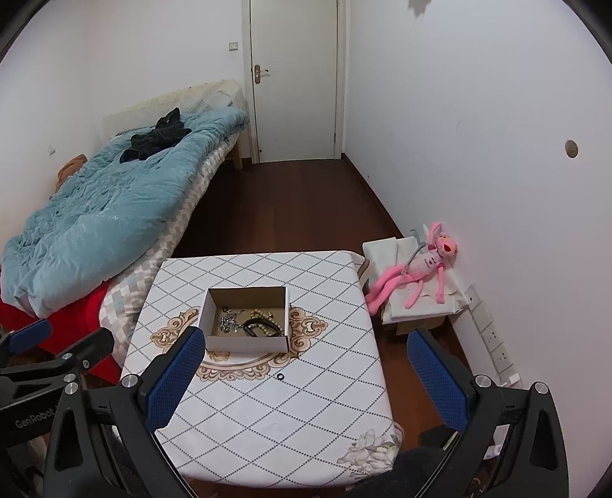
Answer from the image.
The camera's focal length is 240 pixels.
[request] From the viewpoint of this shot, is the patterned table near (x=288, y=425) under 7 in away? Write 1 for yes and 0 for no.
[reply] 0
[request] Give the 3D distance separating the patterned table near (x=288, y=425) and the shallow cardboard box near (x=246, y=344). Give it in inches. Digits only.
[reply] 6.7
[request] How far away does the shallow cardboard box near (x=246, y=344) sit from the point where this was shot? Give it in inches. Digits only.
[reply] 16.6
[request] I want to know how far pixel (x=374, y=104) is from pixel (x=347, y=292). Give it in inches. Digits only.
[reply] 57.3
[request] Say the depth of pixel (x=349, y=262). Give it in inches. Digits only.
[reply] 25.6
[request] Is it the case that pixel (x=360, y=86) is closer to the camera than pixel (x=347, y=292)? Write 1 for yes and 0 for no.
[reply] 0
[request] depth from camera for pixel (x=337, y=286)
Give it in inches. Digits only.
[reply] 23.0
